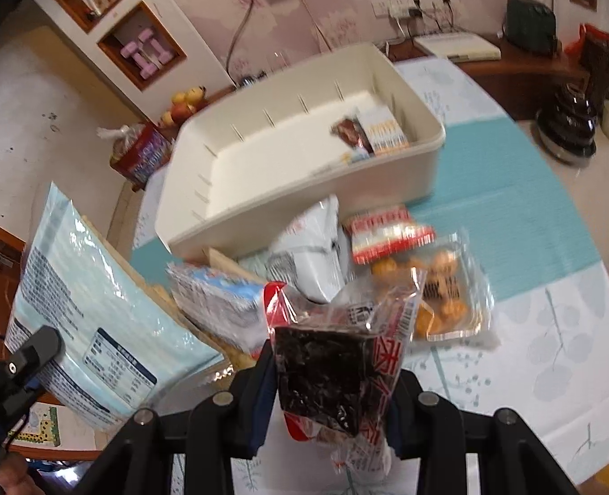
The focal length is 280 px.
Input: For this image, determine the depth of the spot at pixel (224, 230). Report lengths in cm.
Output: 25 cm
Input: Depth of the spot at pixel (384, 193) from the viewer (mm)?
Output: 239 mm
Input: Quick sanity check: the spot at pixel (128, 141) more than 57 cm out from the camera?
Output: yes
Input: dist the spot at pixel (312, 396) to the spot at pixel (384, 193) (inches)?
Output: 8 in
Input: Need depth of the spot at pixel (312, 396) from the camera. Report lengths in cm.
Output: 9 cm
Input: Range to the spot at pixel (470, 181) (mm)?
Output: 249 mm
